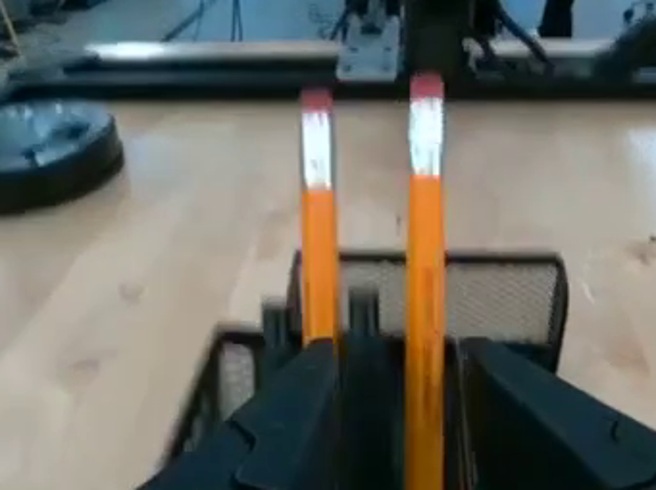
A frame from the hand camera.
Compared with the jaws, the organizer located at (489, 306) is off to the right.
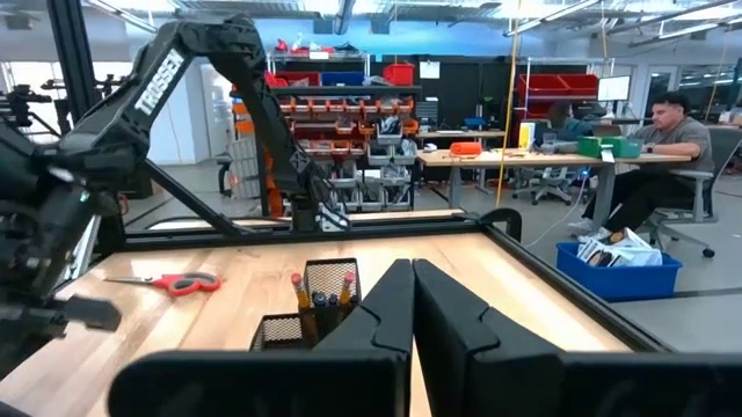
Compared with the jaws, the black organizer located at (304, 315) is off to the left.
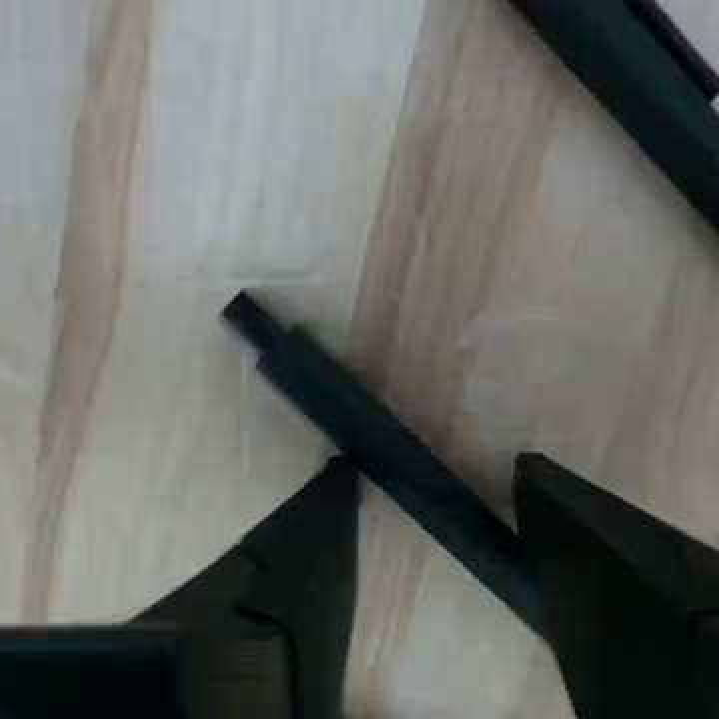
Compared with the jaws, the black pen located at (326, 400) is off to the left.
